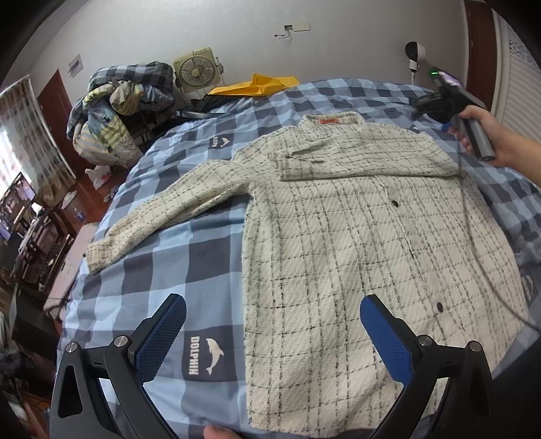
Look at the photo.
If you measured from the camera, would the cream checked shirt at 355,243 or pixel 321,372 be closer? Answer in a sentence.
Weighing the cream checked shirt at 355,243 against pixel 321,372 for camera distance, the nearer is pixel 321,372.

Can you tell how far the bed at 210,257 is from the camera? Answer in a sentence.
The bed at 210,257 has a depth from the camera of 12.8 in.

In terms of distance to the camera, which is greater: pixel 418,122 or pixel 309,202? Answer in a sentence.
Comparing how far pixel 418,122 and pixel 309,202 are from the camera, the farther is pixel 418,122.

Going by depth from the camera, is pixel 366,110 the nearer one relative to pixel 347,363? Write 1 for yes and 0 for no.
0

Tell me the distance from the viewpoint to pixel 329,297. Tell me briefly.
The z-distance from the camera to pixel 329,297 is 9.7 in.

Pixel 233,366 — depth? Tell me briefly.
Looking through the camera, pixel 233,366 is about 8.5 in away.

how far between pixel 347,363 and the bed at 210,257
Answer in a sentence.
The bed at 210,257 lies at a distance from pixel 347,363 of about 10.0 in.

